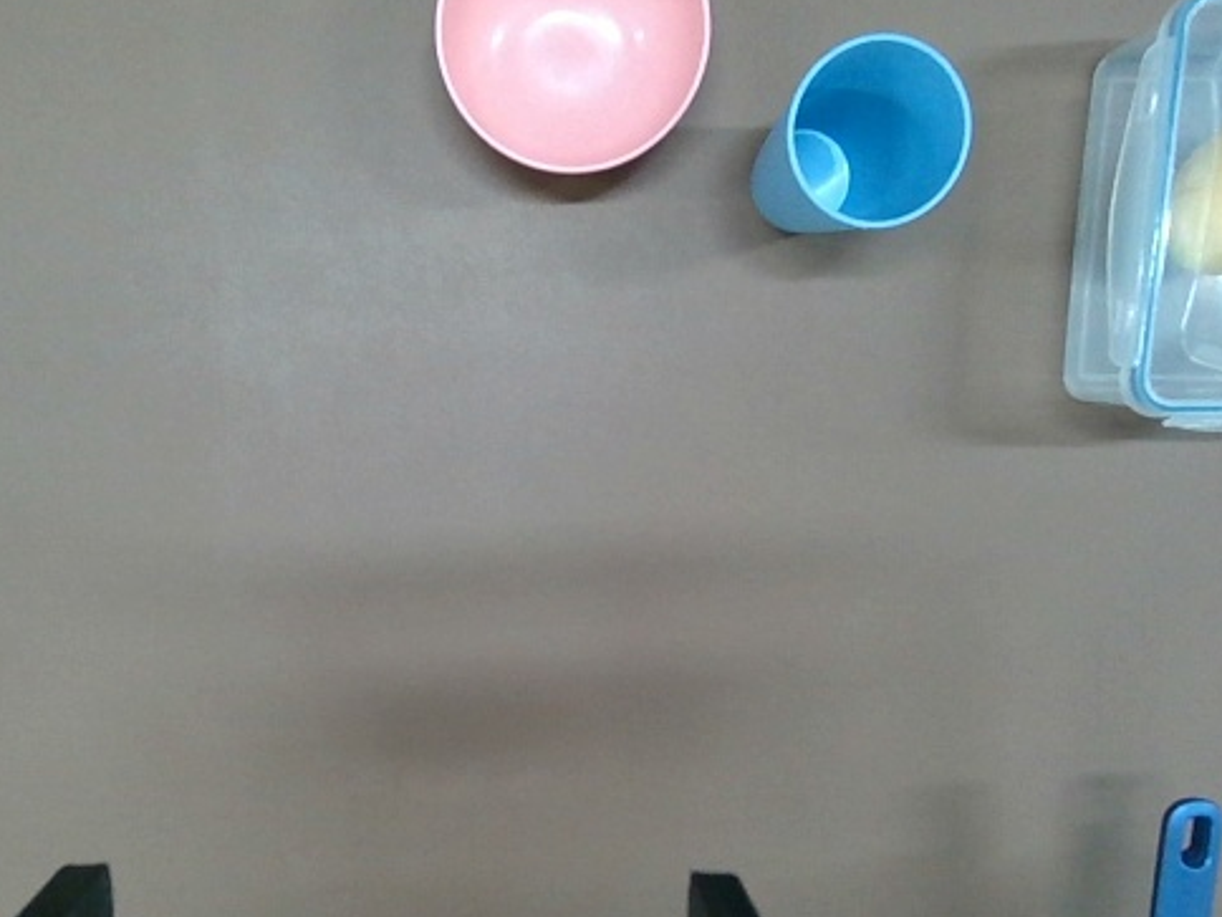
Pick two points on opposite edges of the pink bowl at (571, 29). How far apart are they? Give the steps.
Physical span ≈ 13.6 cm
Edge pixels: (438, 50), (708, 50)
Span in pixels = 708 - 438 = 270 px
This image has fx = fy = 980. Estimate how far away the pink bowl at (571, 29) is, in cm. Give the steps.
Distance = focal length × physical span / span in pixels = 980 × 13.6 / 270 = 49.4 cm
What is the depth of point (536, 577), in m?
0.571
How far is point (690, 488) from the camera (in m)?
0.564
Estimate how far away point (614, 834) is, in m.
0.594
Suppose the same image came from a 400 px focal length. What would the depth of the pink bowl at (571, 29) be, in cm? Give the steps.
Distance = focal length × physical span / span in pixels = 400 × 13.6 / 270 = 20.1 cm
